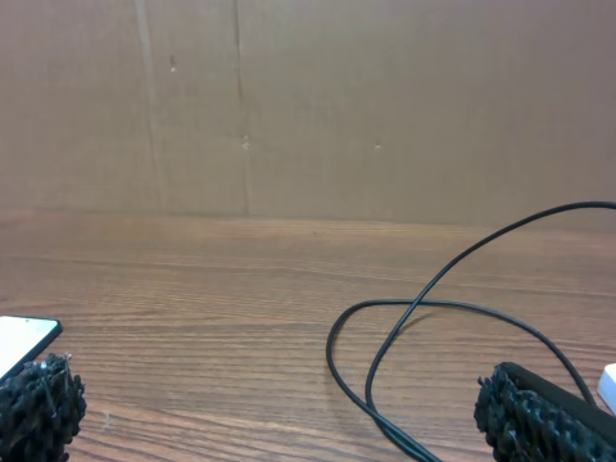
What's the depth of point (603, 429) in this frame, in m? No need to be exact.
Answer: Approximately 0.07 m.
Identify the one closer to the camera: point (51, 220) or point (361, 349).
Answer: Point (361, 349).
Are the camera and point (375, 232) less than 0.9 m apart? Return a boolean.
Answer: True
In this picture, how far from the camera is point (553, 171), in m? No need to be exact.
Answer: Approximately 0.57 m.
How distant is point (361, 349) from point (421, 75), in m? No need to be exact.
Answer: Approximately 0.36 m.
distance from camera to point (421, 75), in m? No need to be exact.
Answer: Approximately 0.54 m.
